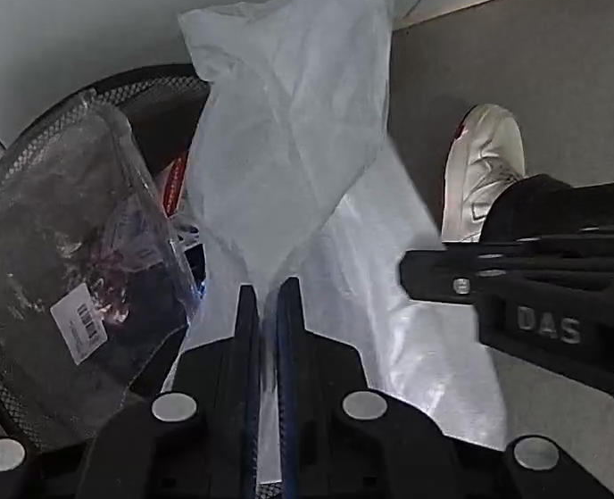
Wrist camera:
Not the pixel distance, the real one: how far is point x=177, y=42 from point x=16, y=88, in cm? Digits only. 10.7
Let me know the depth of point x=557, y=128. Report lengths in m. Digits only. 0.682
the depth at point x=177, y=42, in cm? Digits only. 32.5
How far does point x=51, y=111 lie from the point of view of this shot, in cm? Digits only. 25.1
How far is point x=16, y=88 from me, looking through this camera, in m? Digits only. 0.280
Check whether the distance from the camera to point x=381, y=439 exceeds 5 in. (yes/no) No
